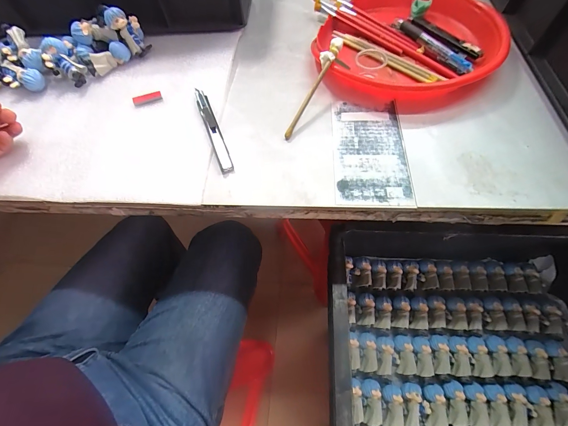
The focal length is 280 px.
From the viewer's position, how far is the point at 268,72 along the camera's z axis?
0.40m

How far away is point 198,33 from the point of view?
444mm

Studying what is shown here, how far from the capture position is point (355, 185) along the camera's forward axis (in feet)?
0.96

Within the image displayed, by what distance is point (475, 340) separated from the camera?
0.43m

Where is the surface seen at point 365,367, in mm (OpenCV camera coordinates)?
(125, 237, 426)

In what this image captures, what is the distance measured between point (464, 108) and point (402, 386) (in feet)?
1.30

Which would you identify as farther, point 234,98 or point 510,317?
point 510,317

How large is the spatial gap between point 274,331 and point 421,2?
0.94 meters

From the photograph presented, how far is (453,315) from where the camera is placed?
455mm

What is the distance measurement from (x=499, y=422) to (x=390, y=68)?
50.9 centimetres

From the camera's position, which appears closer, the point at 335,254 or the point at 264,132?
the point at 264,132

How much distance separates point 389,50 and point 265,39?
0.19m

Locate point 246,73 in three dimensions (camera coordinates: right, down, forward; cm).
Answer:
(-5.4, -20.3, 40.3)

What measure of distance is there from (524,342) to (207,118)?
1.894 feet

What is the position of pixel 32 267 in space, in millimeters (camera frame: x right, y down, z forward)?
(-1068, 232, 1175)

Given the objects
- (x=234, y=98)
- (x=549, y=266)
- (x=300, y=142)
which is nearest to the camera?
(x=300, y=142)

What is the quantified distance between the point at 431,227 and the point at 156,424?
454mm

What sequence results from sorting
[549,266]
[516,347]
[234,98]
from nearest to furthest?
[234,98] < [516,347] < [549,266]

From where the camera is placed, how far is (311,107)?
34.9 cm

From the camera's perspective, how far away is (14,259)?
1.15 m

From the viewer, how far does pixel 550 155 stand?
30.0cm

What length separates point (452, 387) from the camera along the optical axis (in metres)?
0.41

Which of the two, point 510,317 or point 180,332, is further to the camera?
point 510,317
